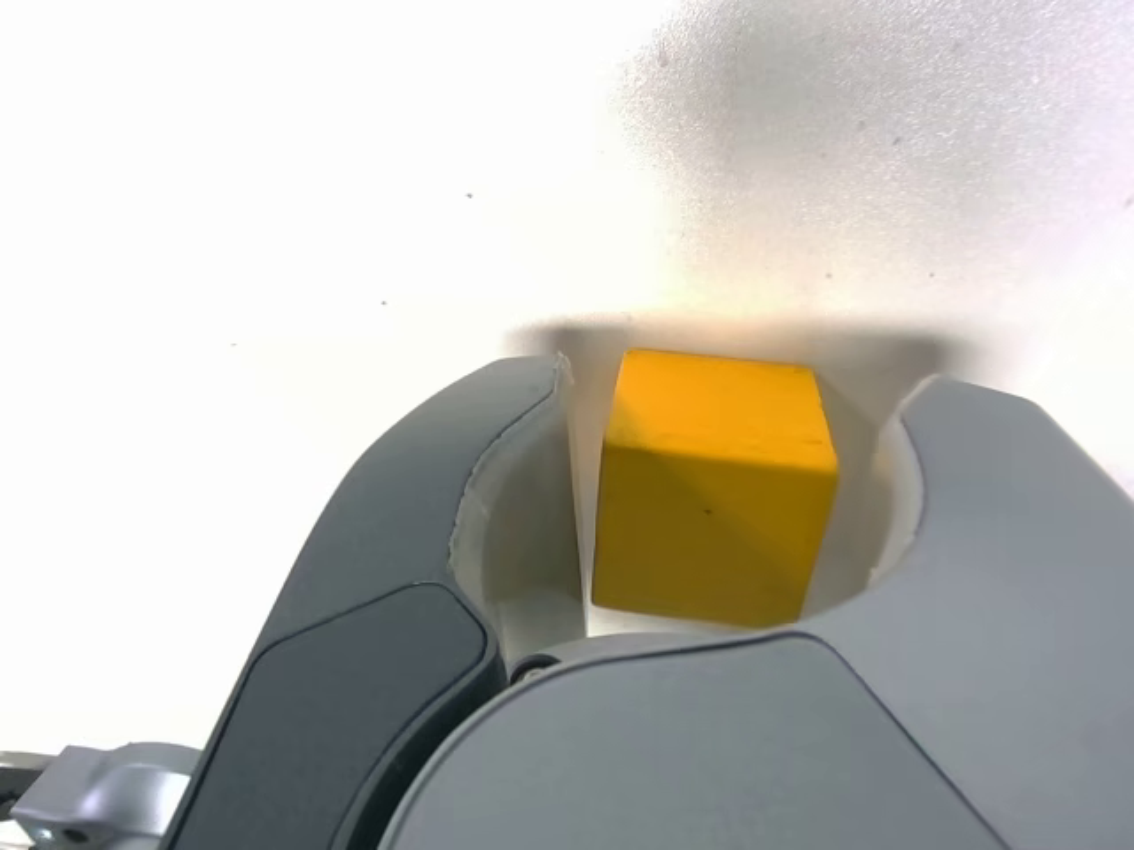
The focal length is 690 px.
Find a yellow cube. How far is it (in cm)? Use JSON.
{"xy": [718, 479], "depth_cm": 12.2}
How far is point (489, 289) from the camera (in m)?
0.153
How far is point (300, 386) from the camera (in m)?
0.177
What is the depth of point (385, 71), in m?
0.134
